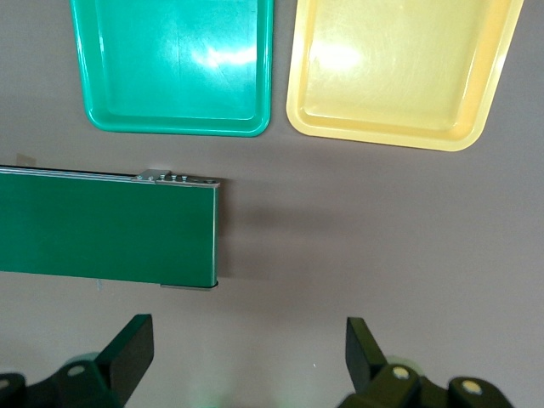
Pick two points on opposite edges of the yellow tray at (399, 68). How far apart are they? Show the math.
Real span ≈ 26.6 cm
Edges: (289, 75), (500, 75)
Span in the image = 500 − 289 = 211 px
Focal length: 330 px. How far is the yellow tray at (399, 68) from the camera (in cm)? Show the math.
Distance = focal length × real span / span in the image = 330 × 26.6 / 211 = 41.6 cm
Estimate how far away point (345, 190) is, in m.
0.493
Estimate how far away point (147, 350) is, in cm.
14.5
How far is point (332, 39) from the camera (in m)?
0.427
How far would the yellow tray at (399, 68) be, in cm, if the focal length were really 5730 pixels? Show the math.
Distance = focal length × real span / span in the image = 5730 × 26.6 / 211 = 722.4 cm
